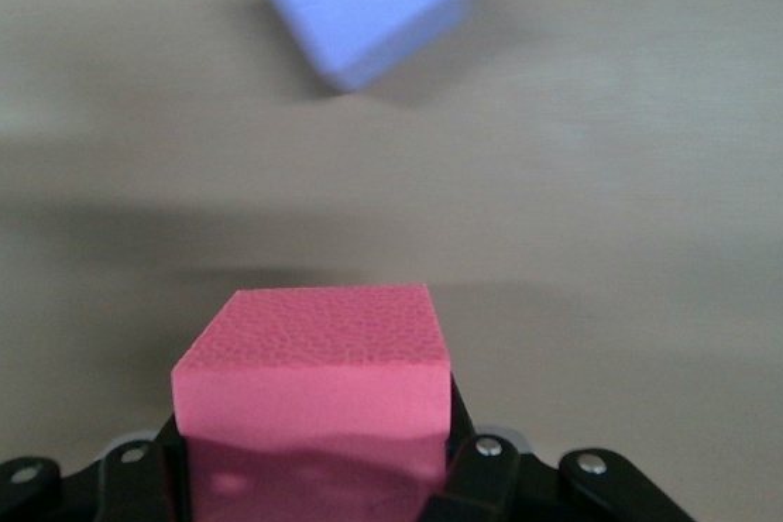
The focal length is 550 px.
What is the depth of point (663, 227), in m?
0.25
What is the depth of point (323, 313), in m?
0.15
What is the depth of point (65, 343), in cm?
28.3
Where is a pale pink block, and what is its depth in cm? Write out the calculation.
Location: (311, 391)
Edge pixels: (175, 407), (449, 407)
Span in pixels = 449 − 175 = 274 px
True span ≈ 5.9 cm
Depth = focal length × true span ÷ span in pixels = 550 × 5.9 ÷ 274 = 11.8 cm
